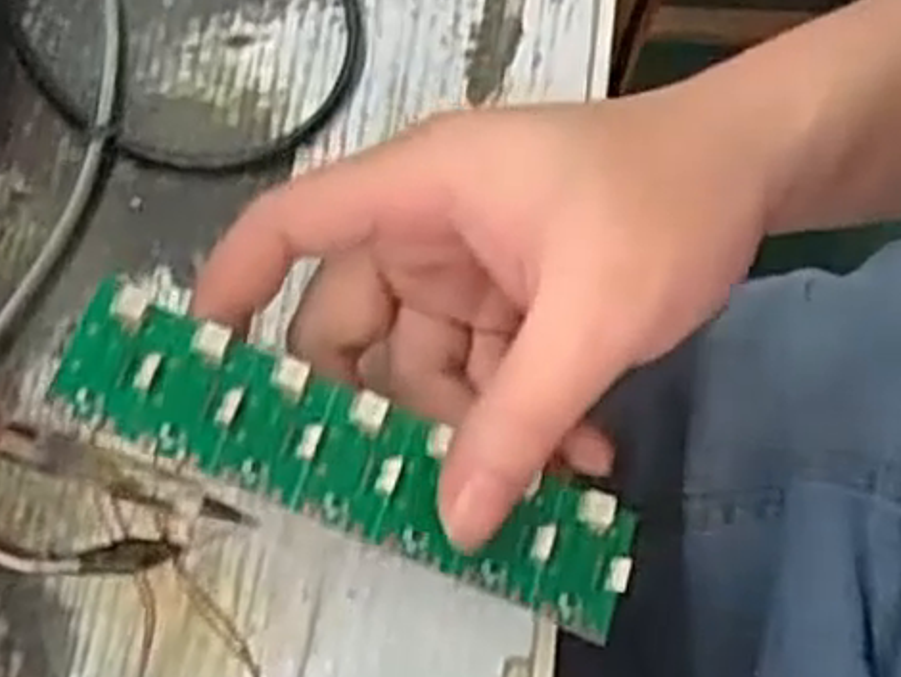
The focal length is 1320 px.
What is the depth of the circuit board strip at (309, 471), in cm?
29.8
